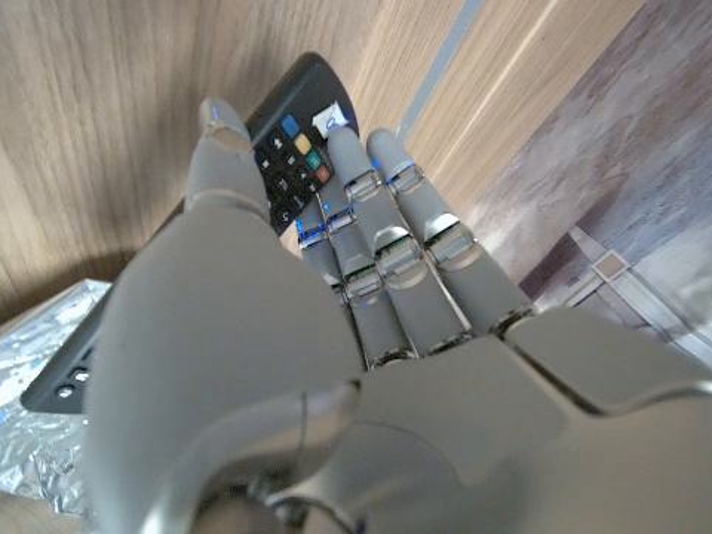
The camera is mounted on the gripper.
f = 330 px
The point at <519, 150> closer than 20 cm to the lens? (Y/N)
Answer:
N.
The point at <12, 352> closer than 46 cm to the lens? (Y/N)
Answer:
Y.
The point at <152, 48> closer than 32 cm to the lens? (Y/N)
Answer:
Y.
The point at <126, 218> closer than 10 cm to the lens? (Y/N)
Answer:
N.
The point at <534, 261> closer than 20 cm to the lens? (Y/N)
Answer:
N.
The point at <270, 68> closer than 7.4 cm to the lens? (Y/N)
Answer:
N.
